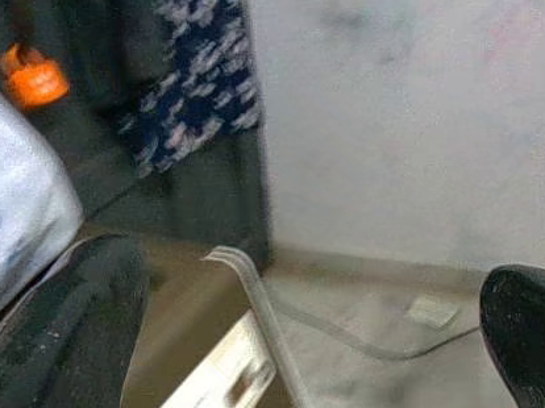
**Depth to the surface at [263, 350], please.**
0.359 meters.

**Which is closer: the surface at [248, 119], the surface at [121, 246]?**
The surface at [121, 246].

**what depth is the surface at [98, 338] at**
0.075 meters.

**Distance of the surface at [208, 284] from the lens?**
0.338 meters.

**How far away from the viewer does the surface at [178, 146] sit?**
1.003 meters.

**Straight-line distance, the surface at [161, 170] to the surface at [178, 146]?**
0.057 meters.

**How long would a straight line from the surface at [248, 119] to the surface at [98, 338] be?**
1.129 meters.

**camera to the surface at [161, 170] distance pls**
0.981 meters.

